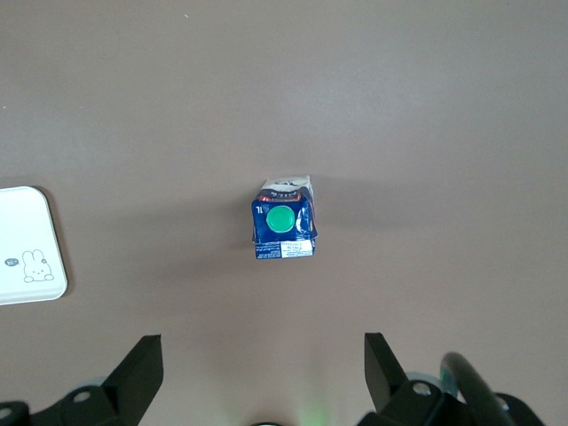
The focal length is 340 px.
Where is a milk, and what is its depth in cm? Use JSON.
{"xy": [284, 226], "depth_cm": 41.0}
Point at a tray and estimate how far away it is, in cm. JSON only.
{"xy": [27, 249], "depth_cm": 63.8}
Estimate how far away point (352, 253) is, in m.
0.623
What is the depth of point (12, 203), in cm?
62.4
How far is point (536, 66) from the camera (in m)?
0.547
